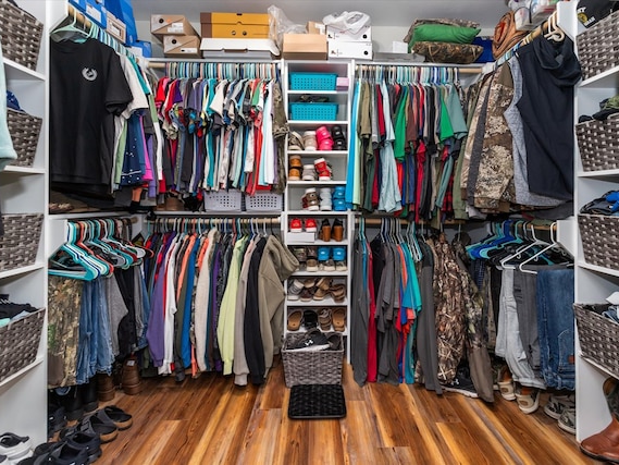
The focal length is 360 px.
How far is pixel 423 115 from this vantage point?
2.19 meters

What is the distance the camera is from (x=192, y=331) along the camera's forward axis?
219 centimetres

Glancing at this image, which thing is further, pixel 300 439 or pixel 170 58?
pixel 170 58

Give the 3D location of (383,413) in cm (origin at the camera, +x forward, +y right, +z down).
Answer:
(194, 40, 98)

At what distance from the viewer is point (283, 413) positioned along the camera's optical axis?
6.43 feet

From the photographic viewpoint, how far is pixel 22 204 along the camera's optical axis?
1.64 m

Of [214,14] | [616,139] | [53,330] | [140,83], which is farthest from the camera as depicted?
[214,14]

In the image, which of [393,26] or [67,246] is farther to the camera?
[393,26]

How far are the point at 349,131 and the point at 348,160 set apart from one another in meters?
0.19

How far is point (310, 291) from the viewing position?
2515 mm

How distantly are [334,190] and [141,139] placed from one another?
1.24 metres

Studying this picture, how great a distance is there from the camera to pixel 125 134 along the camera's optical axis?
1959 mm

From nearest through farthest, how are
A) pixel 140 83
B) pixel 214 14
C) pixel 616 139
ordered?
pixel 616 139
pixel 140 83
pixel 214 14

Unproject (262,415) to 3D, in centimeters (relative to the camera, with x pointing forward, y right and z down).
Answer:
(194, -25, 98)

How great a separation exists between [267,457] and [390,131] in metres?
1.86

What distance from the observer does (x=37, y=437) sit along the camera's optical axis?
5.41ft

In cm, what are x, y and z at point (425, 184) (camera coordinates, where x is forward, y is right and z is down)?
(228, 75, -31)

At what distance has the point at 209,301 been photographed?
2197 mm

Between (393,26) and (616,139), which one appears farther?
(393,26)

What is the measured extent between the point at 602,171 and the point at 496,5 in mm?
1757

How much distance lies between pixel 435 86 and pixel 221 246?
1707 millimetres

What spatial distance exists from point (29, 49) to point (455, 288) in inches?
94.8

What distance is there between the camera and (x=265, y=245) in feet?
7.44
